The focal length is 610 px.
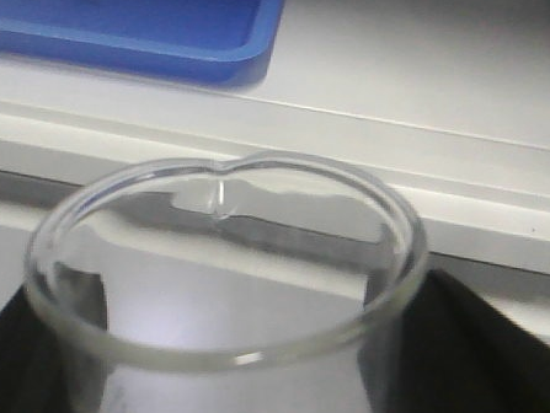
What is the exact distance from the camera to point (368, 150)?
1.217 ft

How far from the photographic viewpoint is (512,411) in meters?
0.077

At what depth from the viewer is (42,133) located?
35.7cm

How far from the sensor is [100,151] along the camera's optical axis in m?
0.350

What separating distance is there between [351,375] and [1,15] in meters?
0.463

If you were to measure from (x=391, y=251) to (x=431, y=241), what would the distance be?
24.8cm

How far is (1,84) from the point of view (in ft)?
1.247

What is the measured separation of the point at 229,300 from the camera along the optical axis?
0.523ft

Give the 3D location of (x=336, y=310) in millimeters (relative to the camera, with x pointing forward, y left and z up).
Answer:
(218, -21, -36)

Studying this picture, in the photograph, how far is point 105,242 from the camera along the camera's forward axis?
4.42 inches

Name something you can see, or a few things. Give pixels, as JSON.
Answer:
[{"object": "small clear glass beaker", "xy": [219, 407]}]

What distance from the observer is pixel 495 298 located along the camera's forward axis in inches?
14.58

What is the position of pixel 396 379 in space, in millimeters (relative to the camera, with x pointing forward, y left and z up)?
(98, -18, -26)

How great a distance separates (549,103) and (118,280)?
0.403m

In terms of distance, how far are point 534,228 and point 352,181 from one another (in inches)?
10.19

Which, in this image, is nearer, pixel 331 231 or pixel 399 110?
pixel 331 231

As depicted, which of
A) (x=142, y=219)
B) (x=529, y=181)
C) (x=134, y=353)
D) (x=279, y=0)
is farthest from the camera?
(x=279, y=0)

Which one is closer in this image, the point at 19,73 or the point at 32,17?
the point at 19,73
